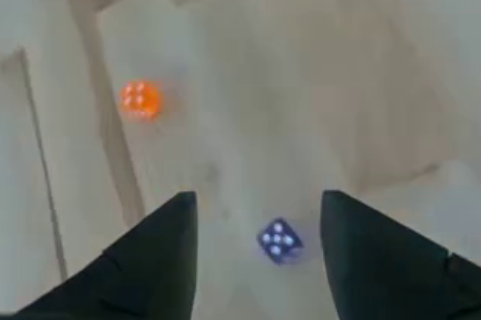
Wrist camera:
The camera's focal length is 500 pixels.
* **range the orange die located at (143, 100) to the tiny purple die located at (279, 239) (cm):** 8.8
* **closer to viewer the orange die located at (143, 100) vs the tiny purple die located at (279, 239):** tiny purple die
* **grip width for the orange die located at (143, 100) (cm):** 2.0
